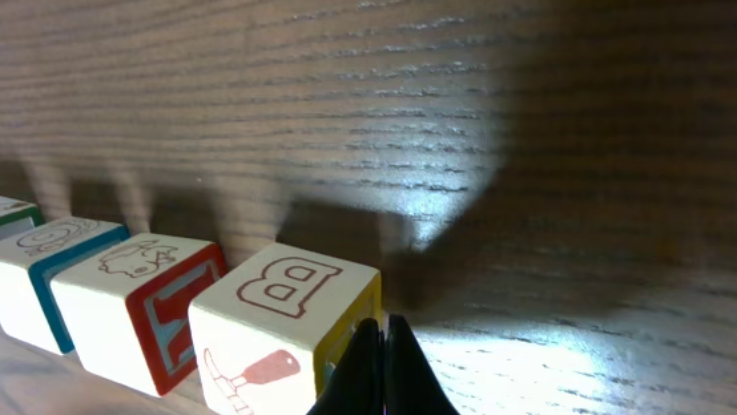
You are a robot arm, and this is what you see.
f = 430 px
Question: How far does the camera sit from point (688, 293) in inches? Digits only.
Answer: 2.8

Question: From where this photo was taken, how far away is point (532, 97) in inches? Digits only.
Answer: 2.8

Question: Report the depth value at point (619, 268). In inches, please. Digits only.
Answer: 3.0

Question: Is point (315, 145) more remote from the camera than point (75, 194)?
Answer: no

